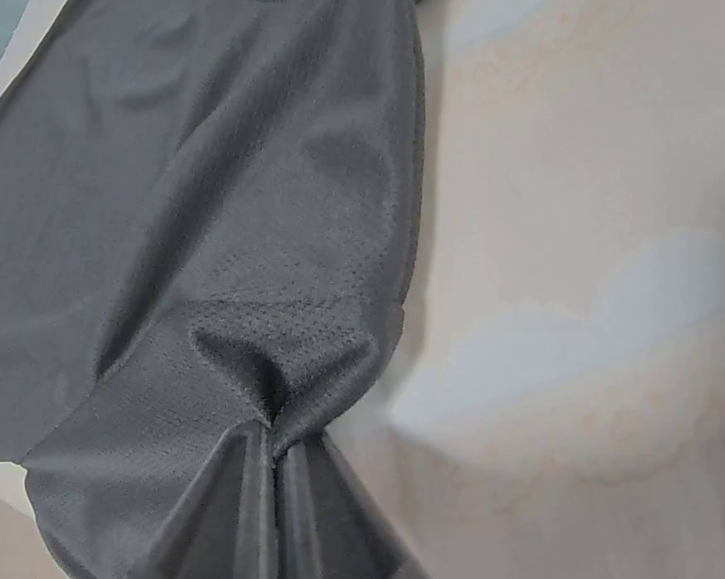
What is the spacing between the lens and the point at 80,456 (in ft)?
0.424

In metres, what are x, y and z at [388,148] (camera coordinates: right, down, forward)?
(0.006, -0.031, 0.094)

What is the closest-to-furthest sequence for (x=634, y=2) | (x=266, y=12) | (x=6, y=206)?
(x=634, y=2) < (x=266, y=12) < (x=6, y=206)

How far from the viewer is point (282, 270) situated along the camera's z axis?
101mm

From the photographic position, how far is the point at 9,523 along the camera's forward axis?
987 mm

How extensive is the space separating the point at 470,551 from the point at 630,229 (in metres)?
0.065

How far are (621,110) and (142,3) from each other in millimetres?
266

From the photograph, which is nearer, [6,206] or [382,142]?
[382,142]

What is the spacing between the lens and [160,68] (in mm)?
168

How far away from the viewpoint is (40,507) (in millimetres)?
140

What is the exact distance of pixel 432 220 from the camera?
0.095m

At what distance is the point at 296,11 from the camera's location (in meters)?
0.126

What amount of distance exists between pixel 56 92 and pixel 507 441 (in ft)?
1.166

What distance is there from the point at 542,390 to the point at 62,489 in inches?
6.41

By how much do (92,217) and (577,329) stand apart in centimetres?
19.4

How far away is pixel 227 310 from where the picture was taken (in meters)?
0.104

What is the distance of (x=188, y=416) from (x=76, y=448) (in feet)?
0.212

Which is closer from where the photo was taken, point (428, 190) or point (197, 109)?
point (428, 190)

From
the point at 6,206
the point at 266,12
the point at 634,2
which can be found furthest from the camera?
the point at 6,206

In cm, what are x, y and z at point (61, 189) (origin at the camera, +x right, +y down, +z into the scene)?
(-17.0, -5.2, 20.1)

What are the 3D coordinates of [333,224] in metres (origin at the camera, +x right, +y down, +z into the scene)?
(-0.006, -0.015, 0.098)

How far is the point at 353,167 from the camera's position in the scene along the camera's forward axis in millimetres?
98

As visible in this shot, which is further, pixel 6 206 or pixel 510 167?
pixel 6 206
